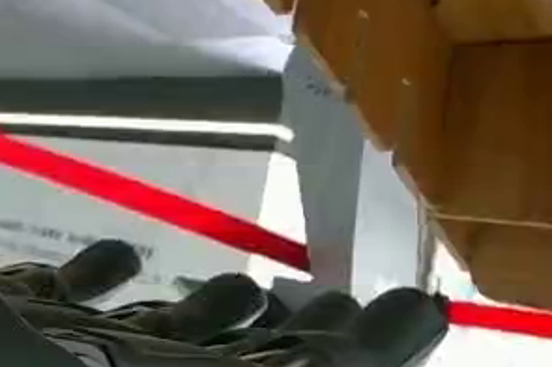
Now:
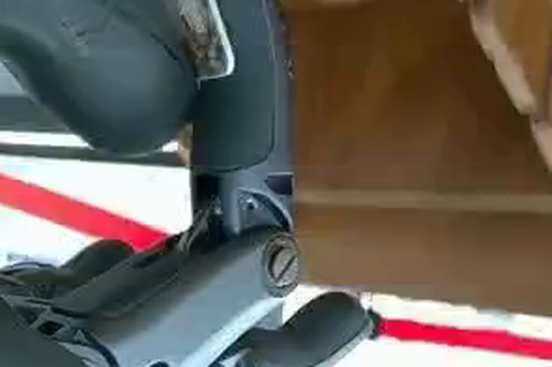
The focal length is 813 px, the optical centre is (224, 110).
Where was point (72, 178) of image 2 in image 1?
[131, 161]
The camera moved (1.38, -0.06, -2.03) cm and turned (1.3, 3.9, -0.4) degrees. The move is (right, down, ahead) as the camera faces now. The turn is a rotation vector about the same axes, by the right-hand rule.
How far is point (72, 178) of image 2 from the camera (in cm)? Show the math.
Match in image 1: (131, 161)
Lens distortion: small
Without the rotation = (131, 161) rotated by (-1.3, -3.9, 0.4) degrees = (74, 179)
Parallax in x = 74 - 72 = 2 px, too small to triangulate
Depth by eye ≈ 388.2 cm
